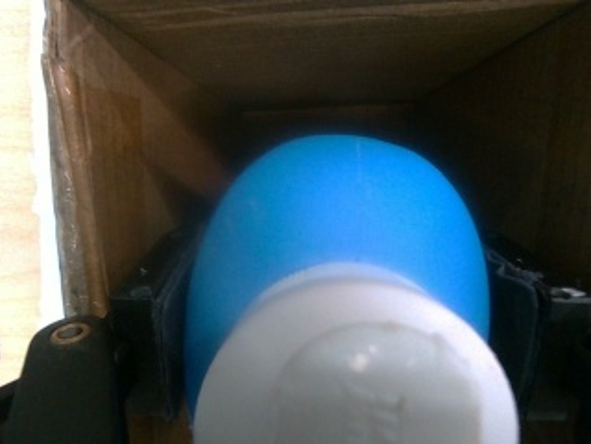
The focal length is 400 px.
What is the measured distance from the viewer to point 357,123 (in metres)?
0.219

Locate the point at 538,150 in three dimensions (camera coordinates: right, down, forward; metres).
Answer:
(0.062, -0.018, 0.102)

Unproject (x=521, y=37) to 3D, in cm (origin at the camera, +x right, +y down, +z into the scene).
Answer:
(6.0, -4.8, 10.6)

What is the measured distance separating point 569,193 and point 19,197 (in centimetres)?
29.1

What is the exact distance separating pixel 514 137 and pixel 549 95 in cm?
1.7

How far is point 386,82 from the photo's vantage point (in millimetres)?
158

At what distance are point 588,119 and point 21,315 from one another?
1.033 feet

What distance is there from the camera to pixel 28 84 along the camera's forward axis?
24.6 cm

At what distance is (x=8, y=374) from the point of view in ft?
0.883

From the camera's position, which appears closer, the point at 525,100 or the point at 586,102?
the point at 586,102

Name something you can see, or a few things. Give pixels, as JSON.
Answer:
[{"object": "white cap", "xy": [355, 361]}, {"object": "blue bottle", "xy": [342, 230]}]

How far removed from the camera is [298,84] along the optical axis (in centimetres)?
15.3

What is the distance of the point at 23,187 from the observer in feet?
0.833

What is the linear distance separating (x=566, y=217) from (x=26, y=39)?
29.6 centimetres

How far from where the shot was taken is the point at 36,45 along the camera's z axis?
0.794 ft

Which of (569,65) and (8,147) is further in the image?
(8,147)

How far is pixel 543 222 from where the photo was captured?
3.29 inches

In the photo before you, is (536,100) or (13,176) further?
(13,176)
